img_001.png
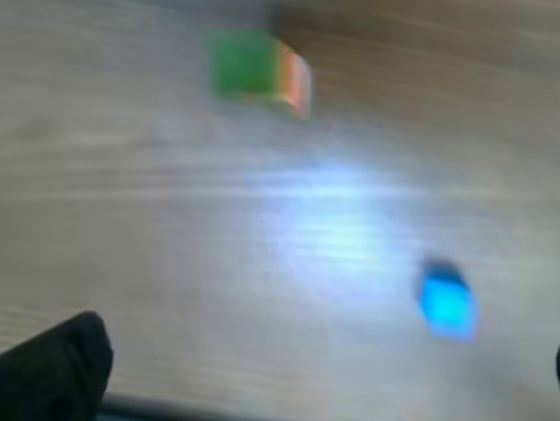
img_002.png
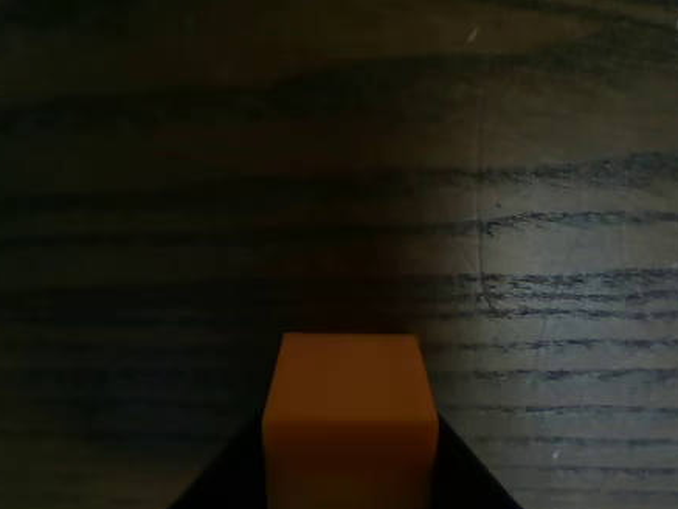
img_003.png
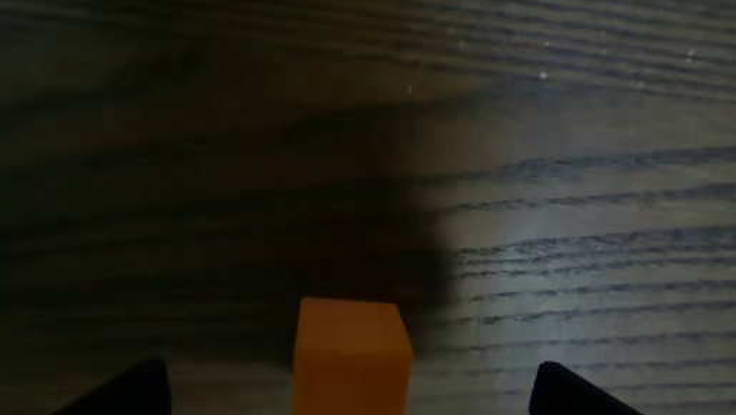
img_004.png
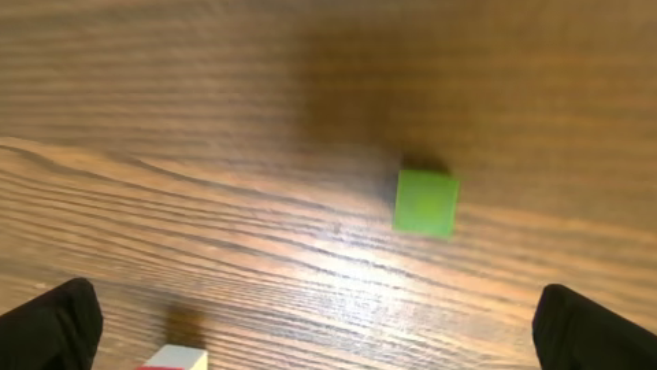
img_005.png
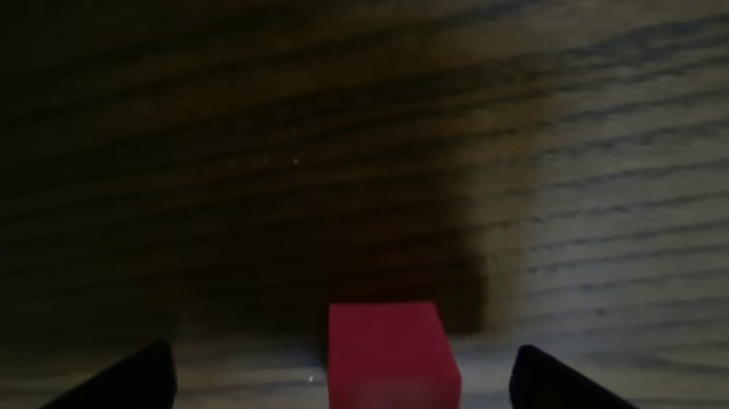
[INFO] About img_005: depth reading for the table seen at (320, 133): 9.1 cm
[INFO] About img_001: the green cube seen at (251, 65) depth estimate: 22.0 cm
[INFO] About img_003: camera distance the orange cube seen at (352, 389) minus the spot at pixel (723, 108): -2.6 cm
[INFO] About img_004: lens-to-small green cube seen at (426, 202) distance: 19.7 cm
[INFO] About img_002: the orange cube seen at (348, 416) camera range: 7.4 cm
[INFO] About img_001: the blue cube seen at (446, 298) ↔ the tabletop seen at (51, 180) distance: 27.7 cm
